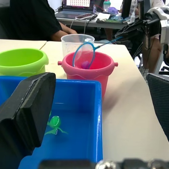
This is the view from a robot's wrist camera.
Question: What's the camera depth reading for the magenta toy fish at (86, 64)? Roughly is fine.
Answer: ~0.33 m

Question: Tell me the distance from the viewpoint to point (97, 114). Roughly is fine.
Answer: ~0.19 m

Question: Straight-line distance, the magenta toy fish at (86, 64) to point (105, 14)? Roughly is fine.
Answer: ~1.14 m

